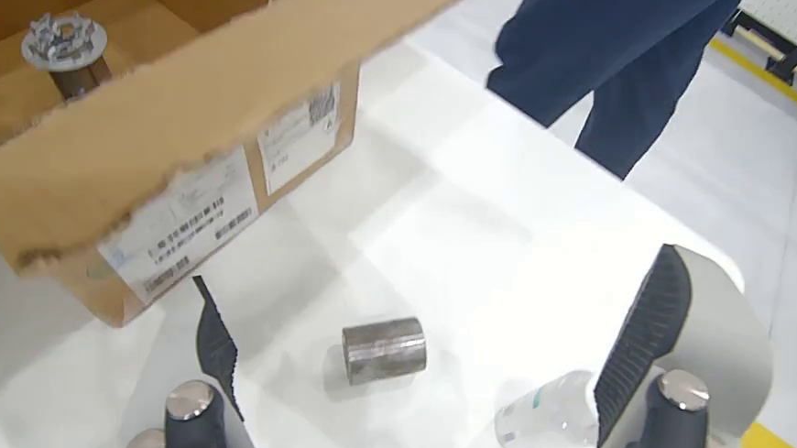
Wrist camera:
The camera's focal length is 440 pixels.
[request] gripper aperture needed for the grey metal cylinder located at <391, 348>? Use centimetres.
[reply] Approximately 3.2 centimeters
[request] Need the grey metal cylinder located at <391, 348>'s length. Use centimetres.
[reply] Approximately 4.7 centimeters
